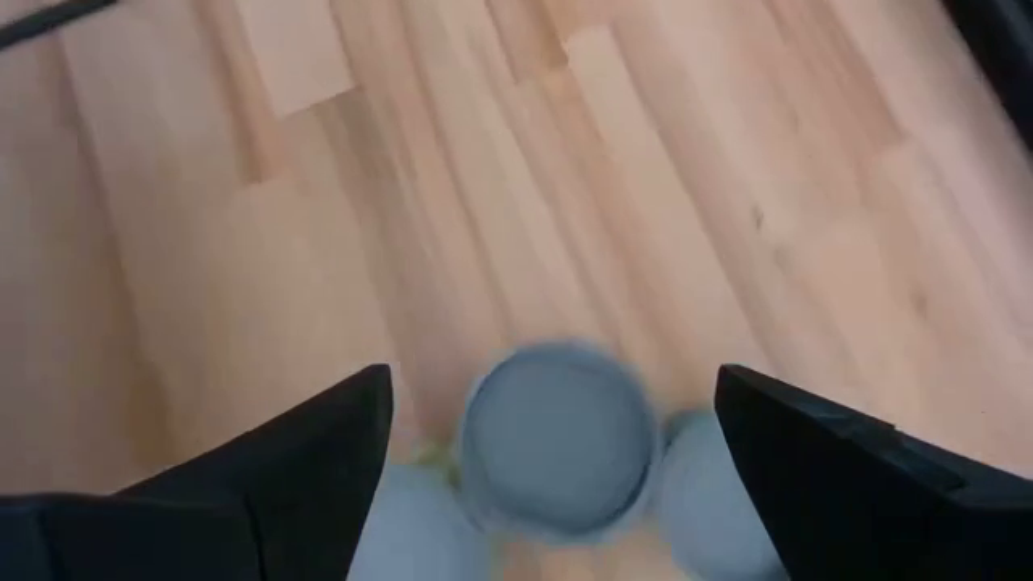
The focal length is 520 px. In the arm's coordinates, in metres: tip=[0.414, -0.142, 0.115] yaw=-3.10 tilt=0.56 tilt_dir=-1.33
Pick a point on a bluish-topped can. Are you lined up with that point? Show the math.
Bluish-topped can: pixel (556, 434)
Spot straight below the gripper: (568, 387)
Error right in the picture ≈ -0.004 m
Error up in the picture ≈ -0.015 m
Picture right, in the arm's axes = (cos(yaw), sin(yaw)) = (cos(-3.10), sin(-3.10)) = (-0.999, -0.042)
Picture up, in the arm's axes = (-sin(yaw), cos(yaw)) = (0.042, -0.999)
Move = error right × picture right + error up × picture up = -0.004 × (-0.999, -0.042) + (-0.015) × (0.042, -0.999) = (0.003, 0.015) m
Target = tip + move = (0.414, -0.142) + (0.003, 0.015) = (0.417, -0.127) m
Distance to move = √(0.003² + 0.015²) = 0.015 m
Lined up (within 0.02 m)? 0.015 < 0.02, so yes
